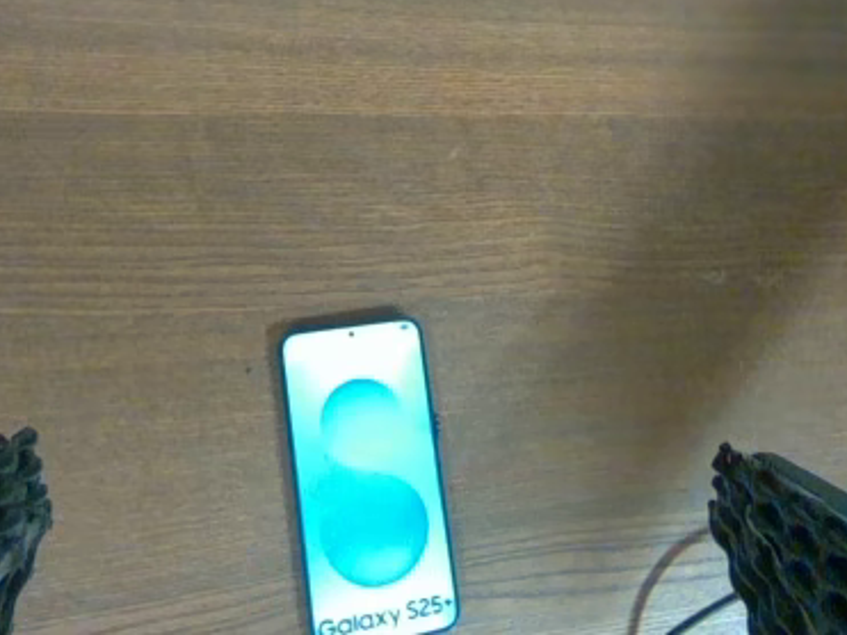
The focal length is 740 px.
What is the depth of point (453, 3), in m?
0.447
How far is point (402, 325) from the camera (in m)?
0.393
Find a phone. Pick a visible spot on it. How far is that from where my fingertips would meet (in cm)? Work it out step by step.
Where the fingertips would meet: at (386, 487), depth ≈ 9.5 cm
Phone: at (359, 398), depth ≈ 38.2 cm
Ahead = object depth − fingertip depth = 38.2 − 9.5 = 28.7 cm
Right of the fingertips ≈ -1.7 cm
Down from the fingertips ≈ 5.6 cm
Total distance = √(ahead² + right² + down²) = √(28.7² + (-1.7)² + 5.6²) = 29.3 cm
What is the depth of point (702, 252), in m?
0.458
